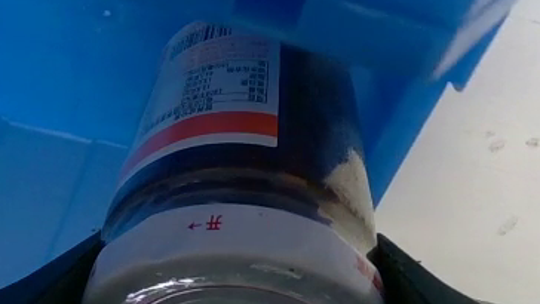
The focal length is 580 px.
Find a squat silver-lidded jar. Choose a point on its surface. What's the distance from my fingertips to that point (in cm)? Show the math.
Where the fingertips would meet: at (242, 244), depth ≈ 14.9 cm
Squat silver-lidded jar: at (238, 260), depth ≈ 9.7 cm
Forward = object depth - fingertip depth = 9.7 - 14.9 = -5.2 cm
Right of the fingertips ≈ 0.1 cm
Down from the fingertips ≈ -0.3 cm
Total distance = √(forward² + right² + down²) = √((-5.2)² + 0.1² + (-0.3)²) = 5.2 cm
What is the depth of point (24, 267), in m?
0.204
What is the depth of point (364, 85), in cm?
19.7
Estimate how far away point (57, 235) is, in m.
0.217
